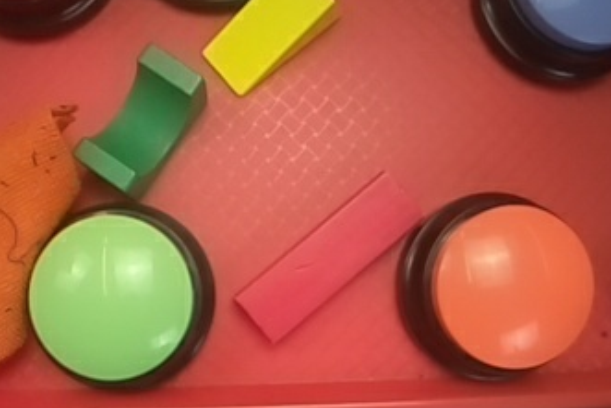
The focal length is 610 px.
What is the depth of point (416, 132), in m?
0.293
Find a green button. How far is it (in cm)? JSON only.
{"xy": [113, 298], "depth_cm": 25.7}
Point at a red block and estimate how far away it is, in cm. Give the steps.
Location: (329, 259)
Edges: (254, 322), (407, 191)
Size in pixels = √((407 - 254)² + (322 - 191)²) = 201 px
Physical size ≈ 9.2 cm
Depth = focal length · physical size / size in pixels = 610 · 9.2 / 201 = 27.9 cm
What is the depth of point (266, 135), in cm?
29.1
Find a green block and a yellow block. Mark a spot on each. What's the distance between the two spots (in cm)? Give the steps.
Green block: pixel (148, 120), depth ≈ 27.9 cm
Yellow block: pixel (270, 24), depth ≈ 27.9 cm
Offset in the image plane ≈ 7.2 cm
Depth offset = 27.9 - 27.9 = 0.0 cm
Total distance = √(offset in the image plane² + depth offset²) = √(7.2² + 0.0²) = 7.2 cm
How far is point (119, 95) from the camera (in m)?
0.291
